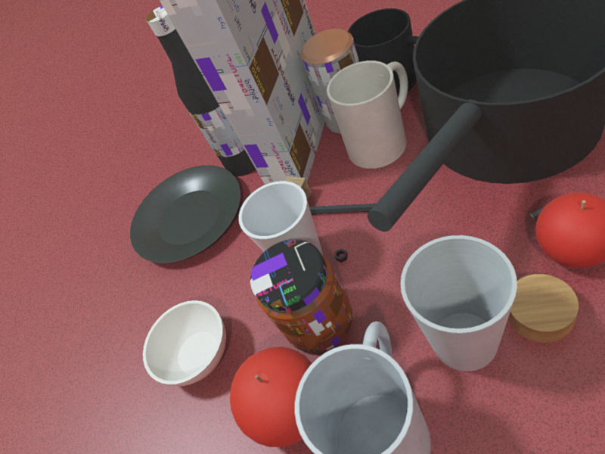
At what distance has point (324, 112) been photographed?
2.075 feet

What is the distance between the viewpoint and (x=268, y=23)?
20.14 inches

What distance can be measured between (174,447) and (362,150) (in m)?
0.383

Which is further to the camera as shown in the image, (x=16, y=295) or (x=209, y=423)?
(x=16, y=295)

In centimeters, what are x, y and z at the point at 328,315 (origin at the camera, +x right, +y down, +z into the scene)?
(2.4, 7.9, 42.9)

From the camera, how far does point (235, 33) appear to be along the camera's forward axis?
1.475 ft

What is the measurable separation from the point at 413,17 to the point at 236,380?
0.633 metres

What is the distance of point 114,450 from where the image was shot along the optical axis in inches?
18.98

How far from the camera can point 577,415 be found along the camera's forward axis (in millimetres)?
375

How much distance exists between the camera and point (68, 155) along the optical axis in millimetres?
847

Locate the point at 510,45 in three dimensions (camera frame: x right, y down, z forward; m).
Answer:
(0.259, -0.227, 0.592)

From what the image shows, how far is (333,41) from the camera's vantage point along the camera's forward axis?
0.571m

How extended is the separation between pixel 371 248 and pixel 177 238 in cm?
26.3

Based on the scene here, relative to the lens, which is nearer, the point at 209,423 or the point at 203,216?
the point at 209,423

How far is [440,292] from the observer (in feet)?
1.385

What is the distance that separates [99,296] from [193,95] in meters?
0.286
